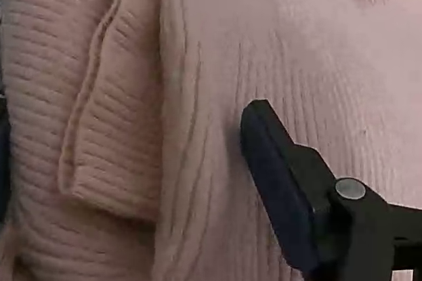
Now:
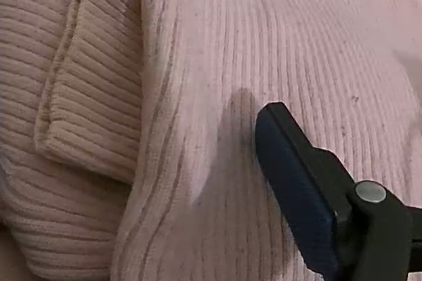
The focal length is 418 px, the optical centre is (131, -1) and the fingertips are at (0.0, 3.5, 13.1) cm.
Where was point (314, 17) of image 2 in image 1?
[320, 44]
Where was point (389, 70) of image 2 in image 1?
[389, 95]
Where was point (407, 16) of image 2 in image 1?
[404, 40]
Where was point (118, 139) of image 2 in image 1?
[142, 181]
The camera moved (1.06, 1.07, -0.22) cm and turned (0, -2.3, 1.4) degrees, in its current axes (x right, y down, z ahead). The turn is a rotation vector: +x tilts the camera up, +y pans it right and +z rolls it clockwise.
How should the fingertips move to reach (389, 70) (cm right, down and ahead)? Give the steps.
Same point in image 1: (389, 95)
Lens distortion: too large to triangulate
Estimated depth ≈ 14.7 cm
Right of the camera ≈ 10.7 cm
Down from the camera ≈ 2.9 cm
From the fingertips = (right, down, depth) − fingertips = (10.7, 2.9, 14.7) − (0.0, 3.5, 13.1) = (10.7, -0.6, 1.6) cm
Would closing now pinch that exact spot? no
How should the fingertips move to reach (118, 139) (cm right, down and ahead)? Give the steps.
Same point in image 1: (142, 181)
Lens distortion: significant, but it mostly cancels in the depth
With the camera's turn undone = (142, 181) rotated by (0, 2.3, -1.4) degrees = (163, 181)
Shift in x = 163 − 118 = 45 px
Pixels from centre = 163 − 131 = 32 px
Depth = (focal length × move right − pixels from centre × move ahead) / shift = (418 × 1.06 − 32 × (-0.22)) / 45 = (443.08 − (-7.04)) / 45 = 450.12 / 45 = 10.0 cm
Right of the camera ≈ -0.3 cm
Down from the camera ≈ 3.5 cm
From the fingertips = (right, down, depth) − fingertips = (-0.3, 3.5, 10.0) − (0.0, 3.5, 13.1) = (-0.3, 0.0, -3.1) cm
Would closing now pinch that exact spot? maybe
